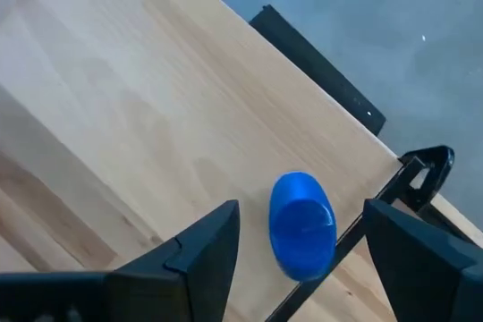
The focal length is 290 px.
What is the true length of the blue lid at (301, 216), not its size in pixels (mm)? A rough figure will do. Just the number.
68
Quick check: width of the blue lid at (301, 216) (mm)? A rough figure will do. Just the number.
39
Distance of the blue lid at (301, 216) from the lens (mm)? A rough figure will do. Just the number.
168
